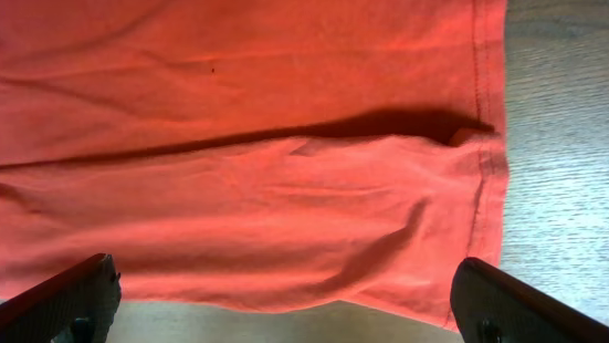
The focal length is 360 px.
Relative to my fingers, the red cloth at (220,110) is on my left.
Measured along the approach axis, the fingertips are short of the red cloth by 161 mm.
